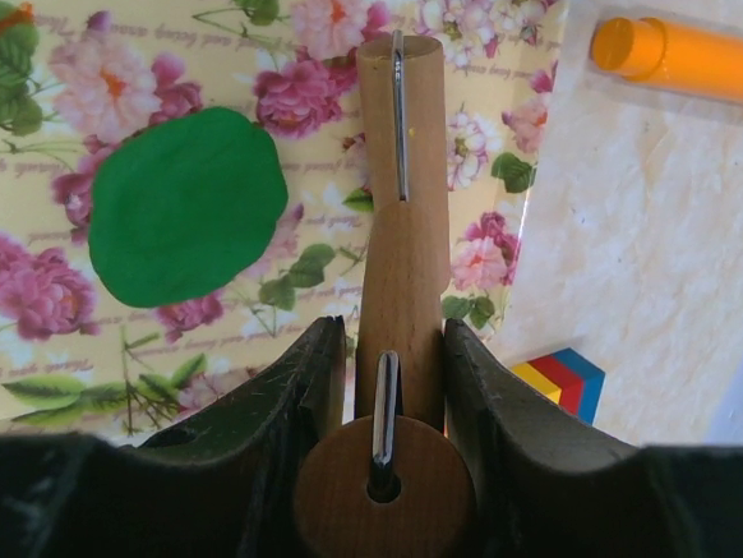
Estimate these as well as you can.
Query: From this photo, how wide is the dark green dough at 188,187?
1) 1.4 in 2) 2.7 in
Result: 2)
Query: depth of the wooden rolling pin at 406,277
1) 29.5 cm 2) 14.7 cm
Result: 2)
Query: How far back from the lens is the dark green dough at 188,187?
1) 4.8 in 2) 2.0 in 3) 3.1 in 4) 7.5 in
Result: 4)
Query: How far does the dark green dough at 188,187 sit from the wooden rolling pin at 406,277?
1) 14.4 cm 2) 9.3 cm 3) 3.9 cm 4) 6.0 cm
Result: 2)
